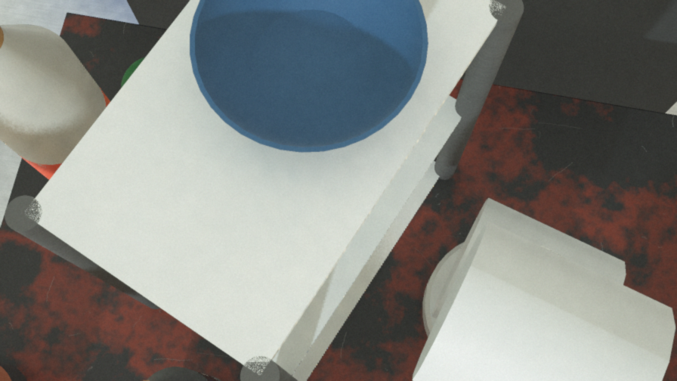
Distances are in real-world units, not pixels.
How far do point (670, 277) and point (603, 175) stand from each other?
0.388ft

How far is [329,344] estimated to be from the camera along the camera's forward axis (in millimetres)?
774

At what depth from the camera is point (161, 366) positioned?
2.550 feet

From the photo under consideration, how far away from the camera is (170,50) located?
497mm

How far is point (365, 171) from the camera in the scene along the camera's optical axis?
0.474 metres

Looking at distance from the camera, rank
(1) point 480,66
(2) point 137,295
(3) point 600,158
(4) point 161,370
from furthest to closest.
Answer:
(3) point 600,158 > (2) point 137,295 > (4) point 161,370 > (1) point 480,66

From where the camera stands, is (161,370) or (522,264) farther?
(161,370)

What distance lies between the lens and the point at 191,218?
46.8cm

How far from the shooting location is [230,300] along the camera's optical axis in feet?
1.491

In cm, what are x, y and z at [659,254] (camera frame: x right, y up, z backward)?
(31.7, -6.3, -80.1)

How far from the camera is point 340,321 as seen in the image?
780 mm

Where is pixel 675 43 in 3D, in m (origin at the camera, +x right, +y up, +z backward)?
(0.383, 0.167, -0.923)

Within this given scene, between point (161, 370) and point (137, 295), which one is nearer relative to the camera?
point (161, 370)

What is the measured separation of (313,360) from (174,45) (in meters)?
0.378

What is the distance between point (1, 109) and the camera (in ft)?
1.904

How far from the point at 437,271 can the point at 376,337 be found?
0.089 m

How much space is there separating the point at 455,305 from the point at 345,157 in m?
0.107
